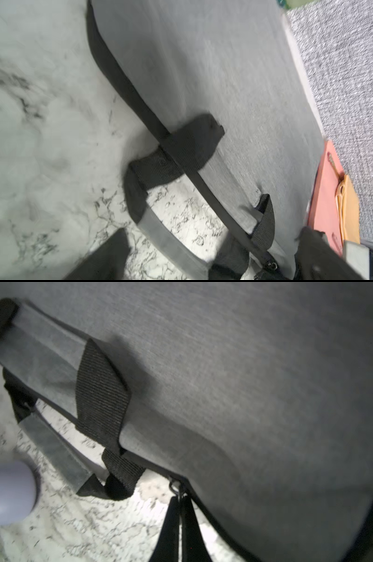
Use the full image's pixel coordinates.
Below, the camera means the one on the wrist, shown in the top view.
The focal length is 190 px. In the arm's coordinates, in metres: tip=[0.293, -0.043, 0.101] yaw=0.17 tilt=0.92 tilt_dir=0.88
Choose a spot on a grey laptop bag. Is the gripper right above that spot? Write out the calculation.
Grey laptop bag: at (211, 62)
Going straight down, the gripper lands at: (137, 200)
Error right in the image: about 0.068 m
Error up in the image: about 0.124 m
Image right, in the arm's axes = (cos(yaw), sin(yaw)) = (cos(0.17), sin(0.17)) = (0.986, 0.169)
Image up, in the arm's axes = (-sin(yaw), cos(yaw)) = (-0.169, 0.986)
Move = error right * image right + error up * image up = 0.068 * (0.986, 0.169) + 0.124 * (-0.169, 0.986) = (0.046, 0.134) m
New position = tip + move = (0.293, -0.043) + (0.046, 0.134) = (0.339, 0.091) m
Distance to move = sqrt(0.046^2 + 0.134^2) = 0.142 m
Lined up (within 0.02 m)? 0.142 >= 0.02, so no
